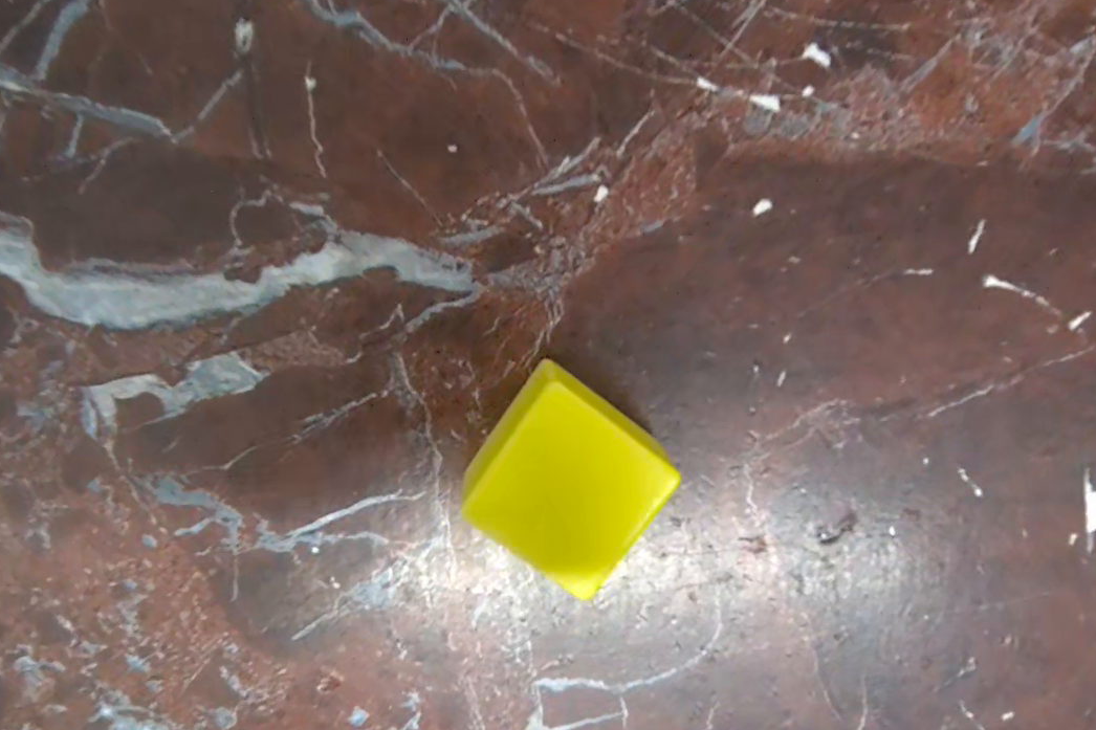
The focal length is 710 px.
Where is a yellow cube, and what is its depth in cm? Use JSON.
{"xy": [571, 480], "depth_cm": 12.6}
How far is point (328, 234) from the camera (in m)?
0.133
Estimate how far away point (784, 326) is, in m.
0.140
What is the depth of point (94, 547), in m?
0.148
